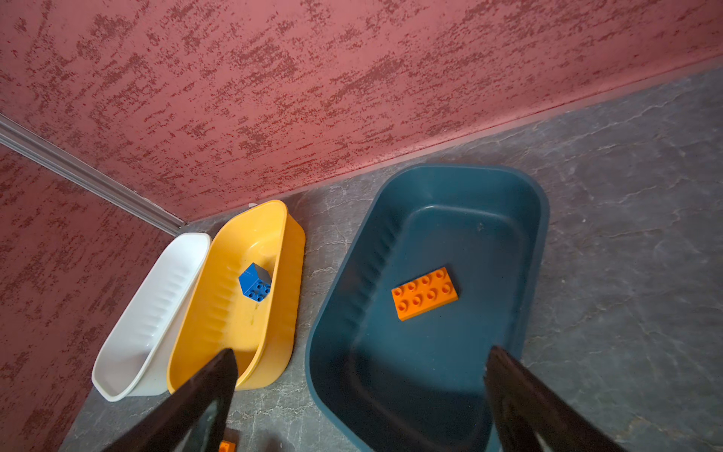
- If you want to line up with the blue brick at (254, 280), is it a left or a right move?
- left
- If you want to line up with the yellow tub at (262, 237), is it a left or a right move?
- left
- If you want to line up with the orange lego at (427, 292), is it a left or a right move?
- right
- how far ahead along the gripper direction is the orange lego at (427, 292)
- 13.7 cm
- Measured only along the gripper's pointing direction, how far away from the fingertips is the blue brick at (254, 280)?
- 23.3 cm
- Report the distance the yellow tub at (262, 237) lies ahead of the fingertips along the gripper's heading.
- 33.5 cm
